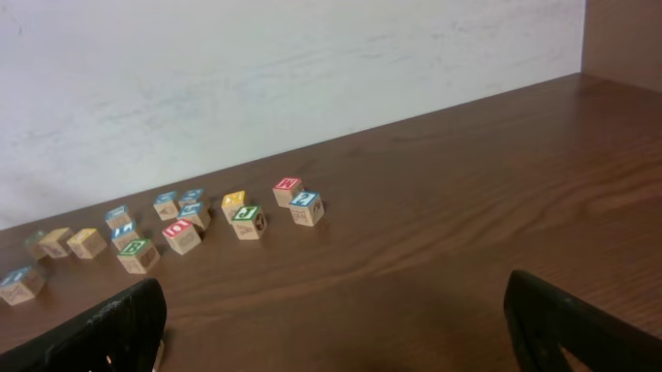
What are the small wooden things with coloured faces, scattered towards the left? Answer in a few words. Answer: Small toy blocks
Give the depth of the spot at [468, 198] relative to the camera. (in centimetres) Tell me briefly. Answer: Maybe 38.8 cm.
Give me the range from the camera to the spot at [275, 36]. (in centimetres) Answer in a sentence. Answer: Its depth is about 53.5 cm.
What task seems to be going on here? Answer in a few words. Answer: Probably picking up blocks
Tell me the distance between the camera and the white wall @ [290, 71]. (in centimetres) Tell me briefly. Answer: 56.3 cm.
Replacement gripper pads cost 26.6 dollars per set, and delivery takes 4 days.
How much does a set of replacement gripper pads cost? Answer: A set of replacement gripper pads costs 26.6 dollars.
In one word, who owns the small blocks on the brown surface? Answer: Unknown
